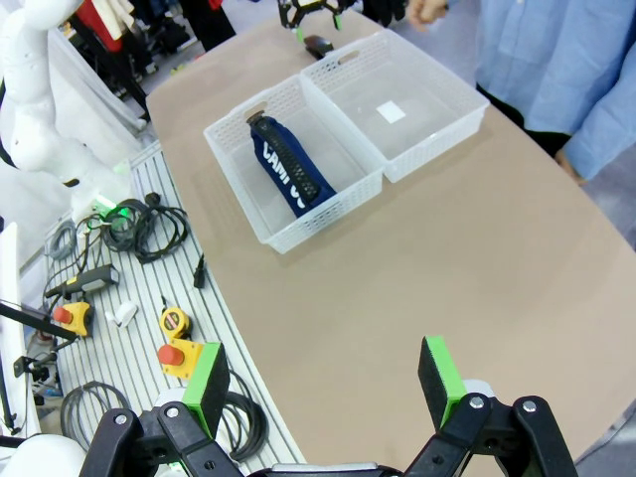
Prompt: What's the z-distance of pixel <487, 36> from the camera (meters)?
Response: 0.561 m from the camera.

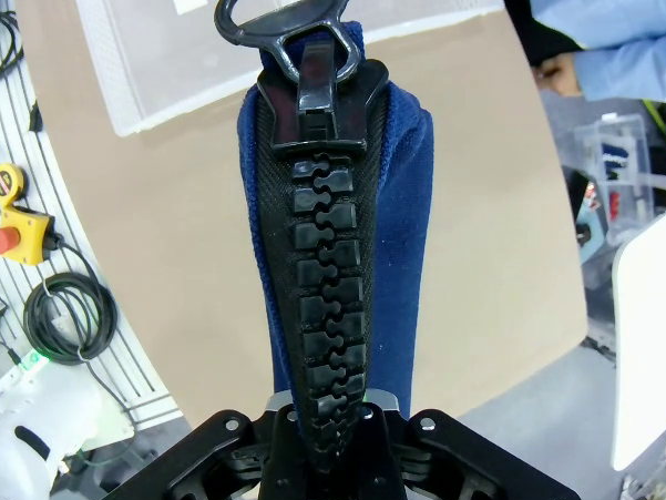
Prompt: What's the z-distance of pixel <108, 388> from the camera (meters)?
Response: 0.565 m from the camera.

